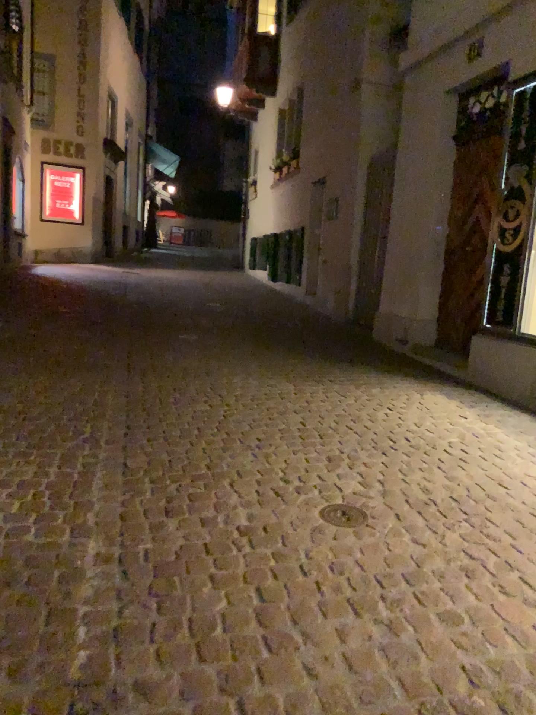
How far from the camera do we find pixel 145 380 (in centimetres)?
430

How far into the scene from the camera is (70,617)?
5.73ft

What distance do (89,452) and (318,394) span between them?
68.7 inches

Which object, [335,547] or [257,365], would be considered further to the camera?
[257,365]

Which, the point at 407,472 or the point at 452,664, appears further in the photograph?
the point at 407,472

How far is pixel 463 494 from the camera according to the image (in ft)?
8.82

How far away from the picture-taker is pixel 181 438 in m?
3.23

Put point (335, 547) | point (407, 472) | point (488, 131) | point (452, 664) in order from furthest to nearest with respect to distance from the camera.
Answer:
point (488, 131), point (407, 472), point (335, 547), point (452, 664)

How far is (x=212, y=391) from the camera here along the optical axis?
412cm

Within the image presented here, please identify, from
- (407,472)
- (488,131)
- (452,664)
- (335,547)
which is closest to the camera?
(452,664)

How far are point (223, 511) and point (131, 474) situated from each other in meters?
0.55

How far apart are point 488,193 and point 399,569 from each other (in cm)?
350

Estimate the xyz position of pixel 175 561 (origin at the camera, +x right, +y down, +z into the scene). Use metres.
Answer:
(-0.32, 0.74, 2.07)

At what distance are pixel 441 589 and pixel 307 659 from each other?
1.90ft

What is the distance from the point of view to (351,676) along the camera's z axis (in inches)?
62.0

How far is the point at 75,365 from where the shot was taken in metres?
4.50

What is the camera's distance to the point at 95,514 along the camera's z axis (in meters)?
2.36

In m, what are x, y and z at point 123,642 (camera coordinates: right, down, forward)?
(-0.41, 0.83, 1.67)

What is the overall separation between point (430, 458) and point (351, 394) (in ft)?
3.80

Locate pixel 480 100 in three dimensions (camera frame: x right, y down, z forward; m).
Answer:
(1.72, -2.01, 4.76)

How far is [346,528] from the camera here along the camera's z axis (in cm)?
233

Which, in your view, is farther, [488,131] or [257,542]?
[488,131]

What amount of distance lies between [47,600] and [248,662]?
0.66 metres
